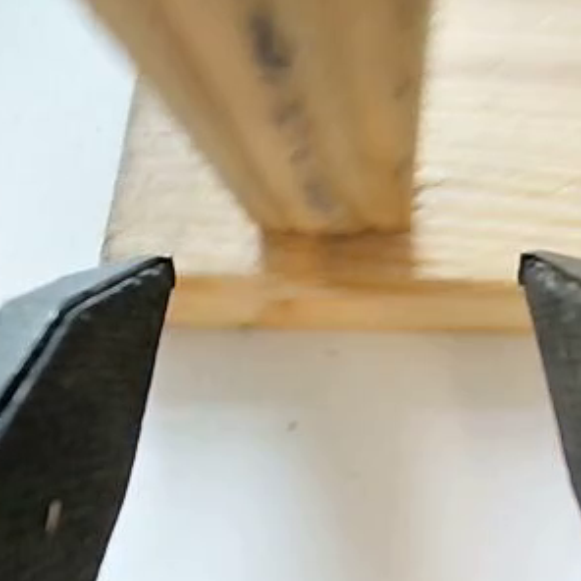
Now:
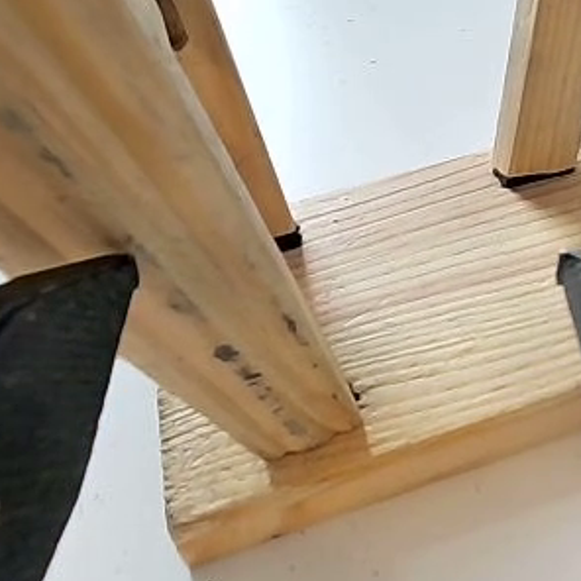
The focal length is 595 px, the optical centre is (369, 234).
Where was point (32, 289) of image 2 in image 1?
on the gripper
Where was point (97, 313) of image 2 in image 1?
on the gripper
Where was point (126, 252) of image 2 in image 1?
on the gripper
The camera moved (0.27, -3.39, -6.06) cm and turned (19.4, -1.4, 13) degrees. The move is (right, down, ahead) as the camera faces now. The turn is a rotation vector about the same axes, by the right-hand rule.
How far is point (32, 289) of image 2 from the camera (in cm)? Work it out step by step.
Same point in image 1: it moves with the camera, so can't triangulate
Depth by eye ≈ 7.6 cm
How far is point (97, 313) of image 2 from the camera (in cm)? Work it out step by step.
Same point in image 1: it moves with the camera, so can't triangulate
Depth by eye ≈ 8.4 cm
